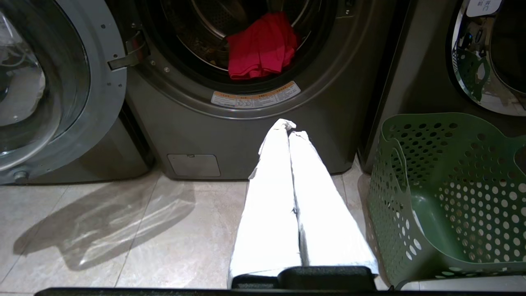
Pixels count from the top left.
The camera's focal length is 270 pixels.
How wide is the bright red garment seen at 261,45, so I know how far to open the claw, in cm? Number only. 20.6
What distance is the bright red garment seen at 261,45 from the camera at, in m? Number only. 0.742
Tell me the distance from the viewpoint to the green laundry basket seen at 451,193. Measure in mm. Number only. 766
